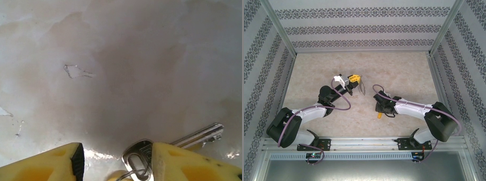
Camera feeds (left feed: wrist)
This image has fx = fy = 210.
the silver key at (143,159) left-right offset from the jaws: right: 0.014 m
TCP vertical move in camera frame for the silver key at (143,159): down
the silver key at (143,159) approach-axis distance ahead of gripper: 0.010 m
